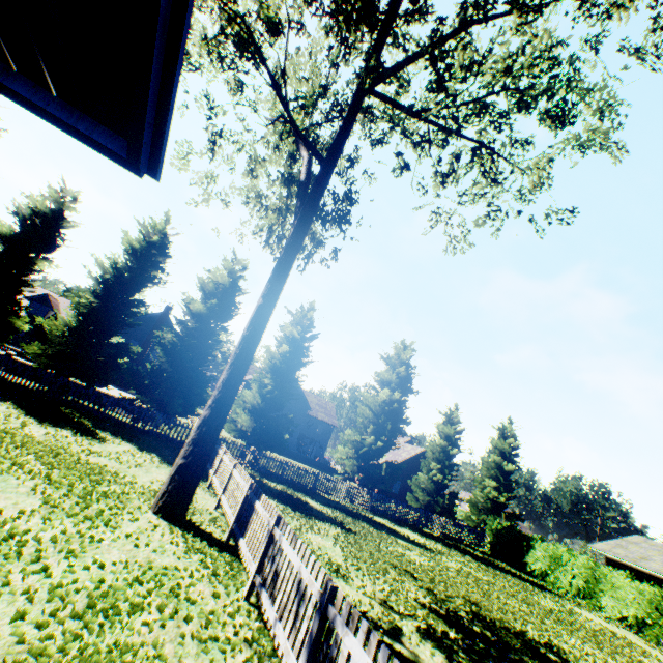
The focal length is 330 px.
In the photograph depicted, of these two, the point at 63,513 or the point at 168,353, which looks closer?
the point at 63,513

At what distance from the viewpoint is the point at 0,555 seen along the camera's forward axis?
14.7 ft

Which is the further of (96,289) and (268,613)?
(96,289)

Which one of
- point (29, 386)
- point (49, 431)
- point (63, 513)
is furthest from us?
point (29, 386)

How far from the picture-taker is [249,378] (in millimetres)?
45594

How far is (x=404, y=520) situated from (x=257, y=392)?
1568cm

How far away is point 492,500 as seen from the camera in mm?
31297

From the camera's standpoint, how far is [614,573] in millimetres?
20875

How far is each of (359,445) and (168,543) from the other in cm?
2051

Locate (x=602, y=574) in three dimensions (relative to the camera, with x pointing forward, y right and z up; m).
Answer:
(21.22, 17.34, -15.55)

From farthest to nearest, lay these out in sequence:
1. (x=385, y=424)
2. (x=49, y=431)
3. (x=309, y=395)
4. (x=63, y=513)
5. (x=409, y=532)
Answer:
(x=309, y=395) > (x=385, y=424) > (x=409, y=532) > (x=49, y=431) > (x=63, y=513)

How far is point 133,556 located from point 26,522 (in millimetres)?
1770

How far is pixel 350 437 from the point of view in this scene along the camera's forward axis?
84.6 ft

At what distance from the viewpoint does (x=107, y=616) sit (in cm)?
419

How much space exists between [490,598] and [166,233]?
82.1 ft

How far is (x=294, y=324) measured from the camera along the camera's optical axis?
86.0ft

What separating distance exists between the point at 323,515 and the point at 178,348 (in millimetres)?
12186

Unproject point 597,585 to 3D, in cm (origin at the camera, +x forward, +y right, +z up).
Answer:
(2130, 1707, -1634)

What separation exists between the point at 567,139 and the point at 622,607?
86.3 feet

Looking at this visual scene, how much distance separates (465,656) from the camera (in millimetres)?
7418

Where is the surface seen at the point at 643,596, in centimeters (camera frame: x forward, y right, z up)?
(1925, 1814, -1537)

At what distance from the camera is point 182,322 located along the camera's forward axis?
2009cm
